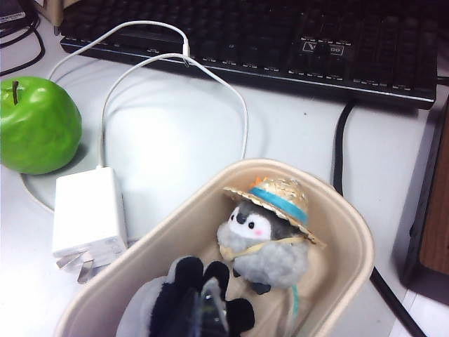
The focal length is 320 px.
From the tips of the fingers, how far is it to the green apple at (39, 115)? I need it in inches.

about 8.6 inches

